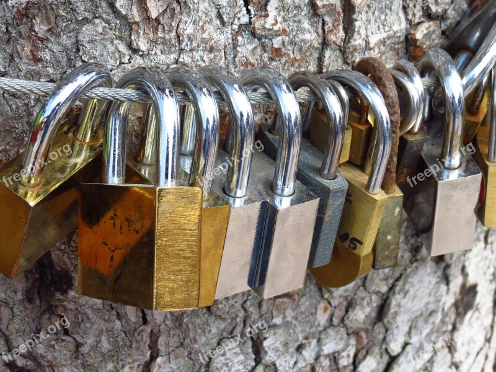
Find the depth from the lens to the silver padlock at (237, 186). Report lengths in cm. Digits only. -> 25.4
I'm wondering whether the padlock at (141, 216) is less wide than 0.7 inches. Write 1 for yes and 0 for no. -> 0
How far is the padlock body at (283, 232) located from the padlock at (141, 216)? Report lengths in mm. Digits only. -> 49
